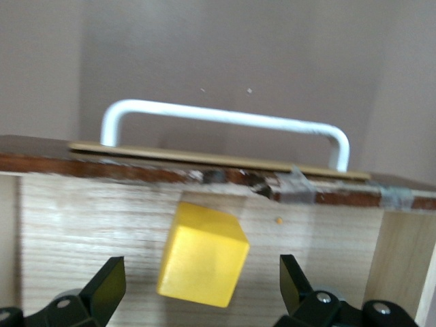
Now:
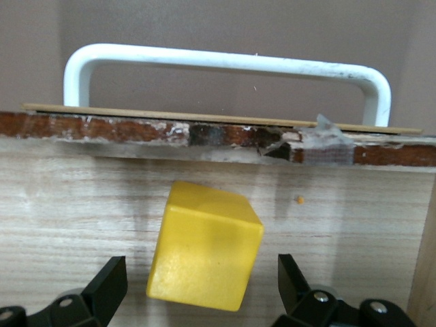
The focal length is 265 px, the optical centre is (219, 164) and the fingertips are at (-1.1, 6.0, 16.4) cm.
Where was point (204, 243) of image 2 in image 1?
[203, 254]
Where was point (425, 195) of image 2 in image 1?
[377, 221]
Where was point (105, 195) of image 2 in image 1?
[122, 210]
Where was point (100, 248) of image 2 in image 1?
[114, 253]
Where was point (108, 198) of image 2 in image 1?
[124, 213]
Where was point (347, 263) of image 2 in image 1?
[314, 273]
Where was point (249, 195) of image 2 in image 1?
[238, 215]
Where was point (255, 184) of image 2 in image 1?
[244, 206]
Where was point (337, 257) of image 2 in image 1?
[307, 267]
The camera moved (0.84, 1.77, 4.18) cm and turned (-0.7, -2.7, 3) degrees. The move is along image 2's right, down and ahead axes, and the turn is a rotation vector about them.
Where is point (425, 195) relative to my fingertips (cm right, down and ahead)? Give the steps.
Match in image 1: (377, 221)
Lens distortion: small
With the camera's turn undone = (377, 221) rotated by (0.7, 2.7, -3) degrees = (397, 210)
Shift in x = 397 - 425 = -28 px
Pixels from centre = 397 - 219 = 178 px
Depth = (focal length × move right - pixels from centre × move ahead) / shift = (265 × 0.84 - 178 × 4.18) / (-28) = (222.6 - 744.04) / (-28) = -521.44 / (-28) = 18.6 cm
Right of the camera ≈ 14.7 cm
Down from the camera ≈ 2.2 cm
Offset = (right, down, depth) - fingertips = (14.7, 2.2, 18.6) - (-1.1, 6.0, 16.4) = (15.8, -3.8, 2.2) cm
Between the fingers? no
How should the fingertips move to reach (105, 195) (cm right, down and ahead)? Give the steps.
Match in image 1: (122, 210)
Lens distortion: small
With the camera's turn undone = (122, 210) rotated by (0.7, 2.7, -3) degrees = (139, 211)
Shift in x = 139 - 105 = 34 px
Pixels from centre = 139 - 219 = -80 px
Depth = (focal length × move right - pixels from centre × move ahead) / shift = (265 × 0.84 - (-80) × 4.18) / 34 = (222.6 - (-334.4)) / 34 = 557 / 34 = 16.4 cm
Right of the camera = (x - centre x) × depth / focal length = (105 - 219) × 16.4 / 265 = -7.1 cm
Down from the camera = (y - centre y) × depth / focal length = (195 - 164) × 16.4 / 265 = 1.9 cm
Offset = (right, down, depth) - fingertips = (-7.1, 1.9, 16.4) - (-1.1, 6.0, 16.4) = (-6.0, -4.1, 0.0) cm
Between the fingers? no
